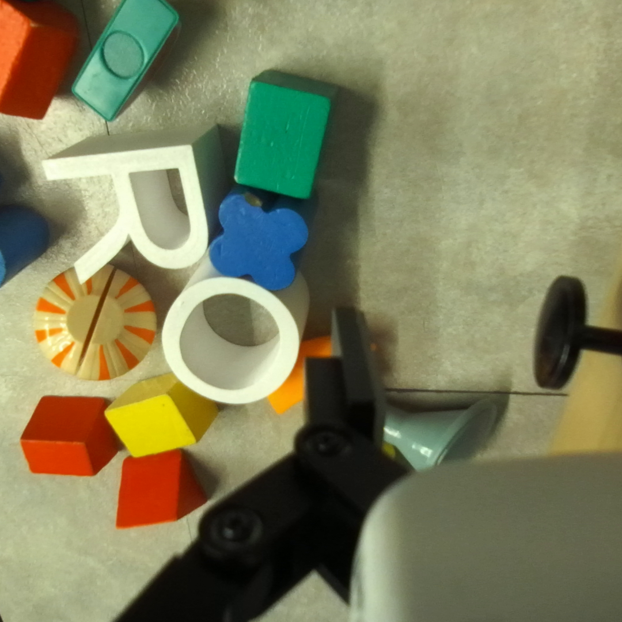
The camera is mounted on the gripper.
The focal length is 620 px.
- From the camera's view, compared with the black knob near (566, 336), is the green block near (289, 98) right or left?
- left
- Toward which side of the frame must the black knob be moved to get to the blue clover-shaped block near (259, 242)? Say left or right.
- left
- If the green block near (289, 98) stays put, which way does the orange toy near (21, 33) go to reach it, right or left?
- right
- Hey, quick question: would the blue clover-shaped block near (259, 242) be too wide for the gripper if the fingers open to 2 centimeters?
- yes
- Which vertical direction in the image is the blue clover-shaped block near (259, 242) from the orange toy? Answer up or down.
- down
